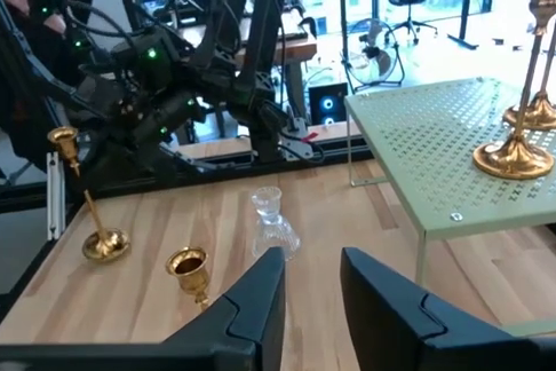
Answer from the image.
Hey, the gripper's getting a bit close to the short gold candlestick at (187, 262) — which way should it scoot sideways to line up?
left
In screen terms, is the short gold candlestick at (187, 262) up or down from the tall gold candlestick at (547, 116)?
down
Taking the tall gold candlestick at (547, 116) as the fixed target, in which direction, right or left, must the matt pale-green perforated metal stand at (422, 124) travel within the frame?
right
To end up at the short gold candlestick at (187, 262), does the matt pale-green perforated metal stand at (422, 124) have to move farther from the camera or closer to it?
closer
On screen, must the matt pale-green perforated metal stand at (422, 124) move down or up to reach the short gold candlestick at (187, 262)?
down
